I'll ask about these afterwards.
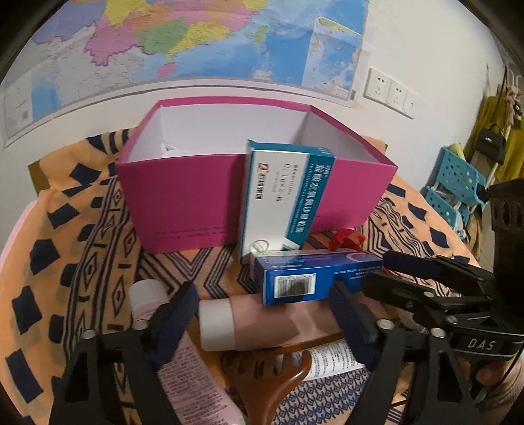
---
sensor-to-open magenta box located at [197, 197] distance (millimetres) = 152
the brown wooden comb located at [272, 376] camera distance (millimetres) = 103
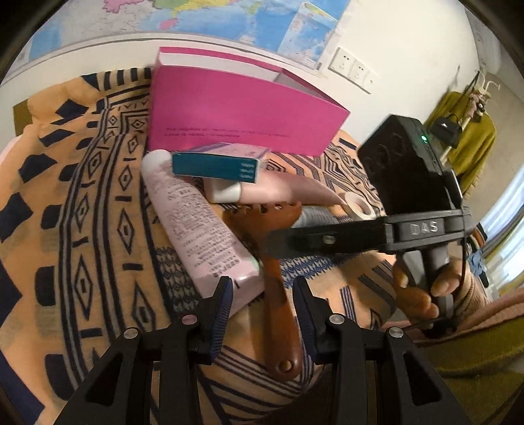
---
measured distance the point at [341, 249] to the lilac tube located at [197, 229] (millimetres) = 95
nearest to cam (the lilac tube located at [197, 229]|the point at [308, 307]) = point at [308, 307]
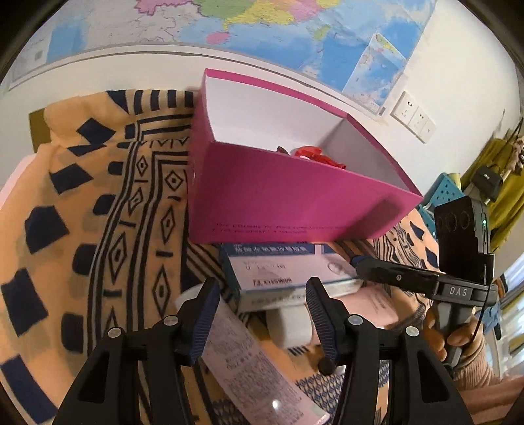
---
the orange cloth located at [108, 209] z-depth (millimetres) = 161
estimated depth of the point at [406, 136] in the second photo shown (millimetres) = 108
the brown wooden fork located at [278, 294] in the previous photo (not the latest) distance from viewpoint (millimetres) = 128
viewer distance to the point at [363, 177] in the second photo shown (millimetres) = 363
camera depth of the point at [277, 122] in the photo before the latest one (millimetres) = 244
